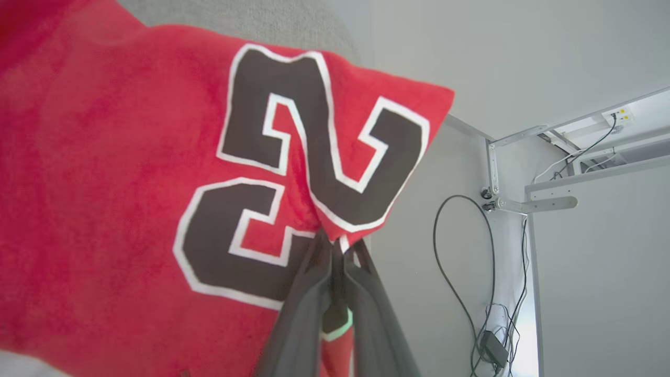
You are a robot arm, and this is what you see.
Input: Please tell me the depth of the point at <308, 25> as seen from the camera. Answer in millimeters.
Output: 254 millimeters
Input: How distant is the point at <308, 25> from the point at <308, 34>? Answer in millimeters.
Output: 11 millimeters
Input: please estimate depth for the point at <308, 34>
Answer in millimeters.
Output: 251 millimeters
